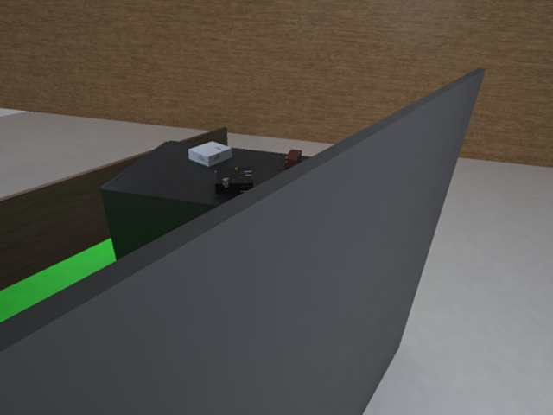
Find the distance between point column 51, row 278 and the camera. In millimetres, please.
1049 mm
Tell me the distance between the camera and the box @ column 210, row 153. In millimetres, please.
922 mm
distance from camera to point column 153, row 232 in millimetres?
821 mm
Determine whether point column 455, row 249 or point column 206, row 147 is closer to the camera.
point column 206, row 147
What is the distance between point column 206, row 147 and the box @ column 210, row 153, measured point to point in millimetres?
44 mm
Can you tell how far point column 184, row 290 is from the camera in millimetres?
269 mm
